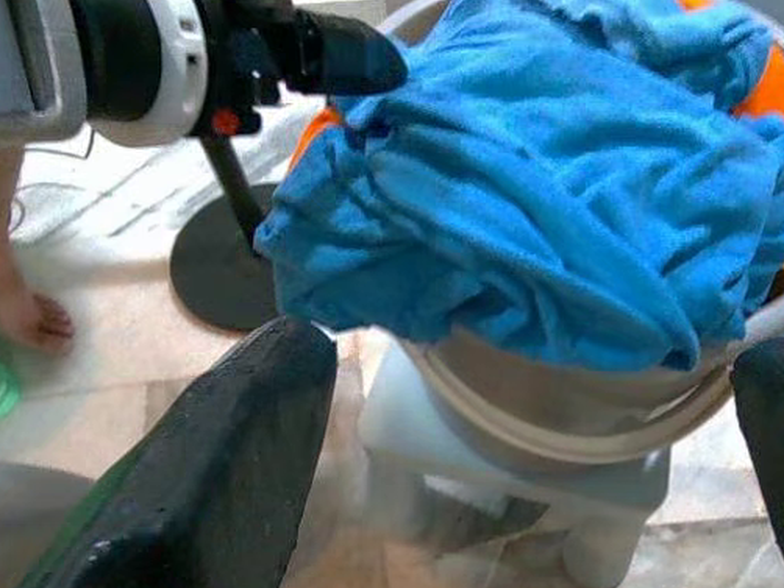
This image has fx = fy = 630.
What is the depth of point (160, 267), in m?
1.02
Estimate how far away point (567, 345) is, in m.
0.27
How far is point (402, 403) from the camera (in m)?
0.61
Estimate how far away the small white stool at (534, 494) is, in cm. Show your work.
Real size: about 31.2 cm
Endpoints: (359, 427), (639, 534)
Size in the image = sqrt((639 - 359)^2 + (534 - 427)^2) = 300 px
Depth = focal length * real size / size in the image = 630 * 31.2 / 300 = 65.5 cm
